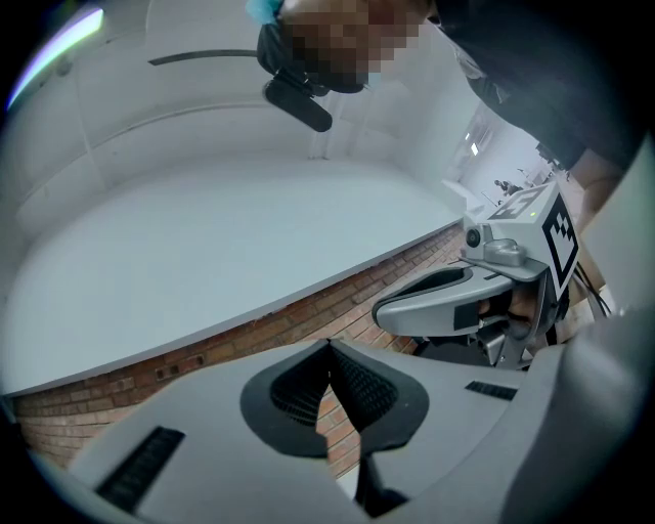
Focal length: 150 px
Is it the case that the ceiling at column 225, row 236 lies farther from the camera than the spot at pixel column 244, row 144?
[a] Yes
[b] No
b
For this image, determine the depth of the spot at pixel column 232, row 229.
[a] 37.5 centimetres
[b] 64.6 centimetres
b
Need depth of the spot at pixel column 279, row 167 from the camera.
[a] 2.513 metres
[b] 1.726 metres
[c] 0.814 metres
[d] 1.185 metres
d
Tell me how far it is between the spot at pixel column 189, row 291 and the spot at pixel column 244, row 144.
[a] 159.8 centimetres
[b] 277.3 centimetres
a
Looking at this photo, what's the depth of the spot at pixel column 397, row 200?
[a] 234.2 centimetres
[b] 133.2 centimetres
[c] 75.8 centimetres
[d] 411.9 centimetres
b
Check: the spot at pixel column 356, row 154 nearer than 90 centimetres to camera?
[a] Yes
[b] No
b
